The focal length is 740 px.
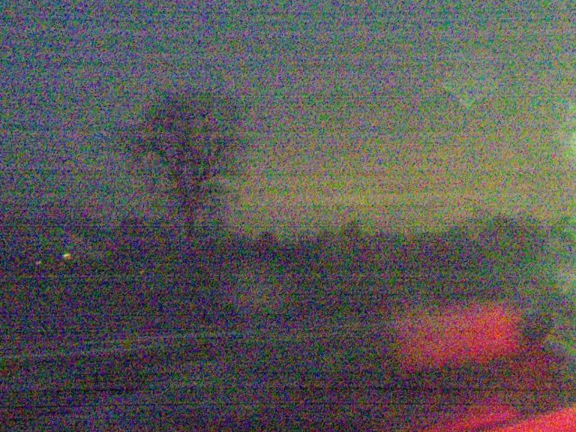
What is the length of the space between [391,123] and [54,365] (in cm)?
713

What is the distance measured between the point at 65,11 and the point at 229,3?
421 mm

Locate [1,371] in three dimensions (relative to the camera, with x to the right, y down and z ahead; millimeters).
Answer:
(-3087, 1624, 8164)

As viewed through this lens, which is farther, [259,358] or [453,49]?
[259,358]

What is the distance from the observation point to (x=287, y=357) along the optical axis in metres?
8.94

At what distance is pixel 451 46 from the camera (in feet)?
8.20

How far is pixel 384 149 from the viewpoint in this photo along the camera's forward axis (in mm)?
2416

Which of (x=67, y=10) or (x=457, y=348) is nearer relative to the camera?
(x=67, y=10)

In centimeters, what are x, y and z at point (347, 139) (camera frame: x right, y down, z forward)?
(21, -25, 255)

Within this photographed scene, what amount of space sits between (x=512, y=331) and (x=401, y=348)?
1623 millimetres

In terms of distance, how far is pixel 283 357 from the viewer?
8937 mm

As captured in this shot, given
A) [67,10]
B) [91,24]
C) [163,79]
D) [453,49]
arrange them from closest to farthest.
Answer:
[67,10]
[91,24]
[163,79]
[453,49]

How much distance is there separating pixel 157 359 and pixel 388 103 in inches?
276

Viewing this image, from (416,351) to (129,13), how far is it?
8.31 m

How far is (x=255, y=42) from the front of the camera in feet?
6.66

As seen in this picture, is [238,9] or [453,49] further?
[453,49]

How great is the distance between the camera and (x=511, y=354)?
9269 millimetres

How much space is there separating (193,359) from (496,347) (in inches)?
152

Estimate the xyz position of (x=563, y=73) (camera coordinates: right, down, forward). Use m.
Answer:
(0.95, -0.47, 2.53)

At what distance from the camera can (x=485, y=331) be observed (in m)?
10.6

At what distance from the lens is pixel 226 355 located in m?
8.99

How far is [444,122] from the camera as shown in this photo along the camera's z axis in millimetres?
2512

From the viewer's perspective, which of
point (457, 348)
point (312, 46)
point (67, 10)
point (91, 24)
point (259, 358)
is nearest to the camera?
point (67, 10)
